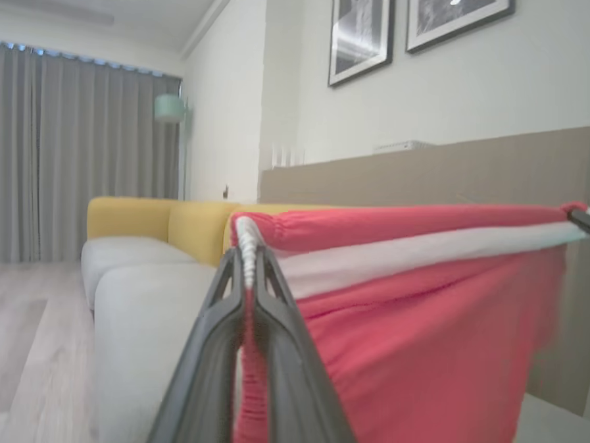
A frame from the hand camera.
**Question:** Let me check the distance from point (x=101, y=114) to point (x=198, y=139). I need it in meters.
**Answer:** 1.11

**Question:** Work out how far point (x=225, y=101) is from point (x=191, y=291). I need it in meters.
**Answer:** 1.88

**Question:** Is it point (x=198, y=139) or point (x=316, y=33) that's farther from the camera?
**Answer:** point (x=198, y=139)

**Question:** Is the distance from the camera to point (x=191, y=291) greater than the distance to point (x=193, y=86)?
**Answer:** no

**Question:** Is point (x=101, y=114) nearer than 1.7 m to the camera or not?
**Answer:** no

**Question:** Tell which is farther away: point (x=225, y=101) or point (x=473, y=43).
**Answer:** point (x=225, y=101)

